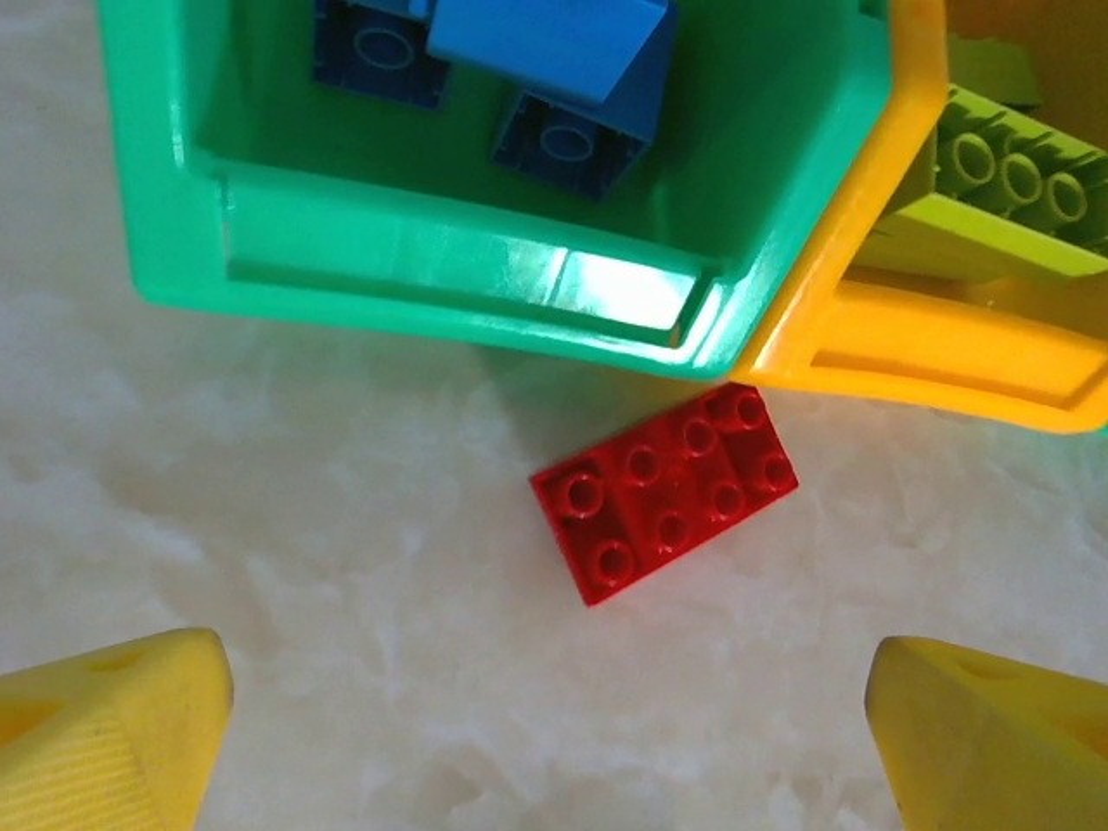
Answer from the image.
**Given the red lego at (x=644, y=497), is the green container at (x=286, y=198) left or right of it in the image?**
Left

**Fingers open to 2 inches. Is the red lego at (x=644, y=497) too wide for them?**
No

**Is the red lego at (x=644, y=497) down or up from the green container at (x=286, y=198), going by the image?**
Down

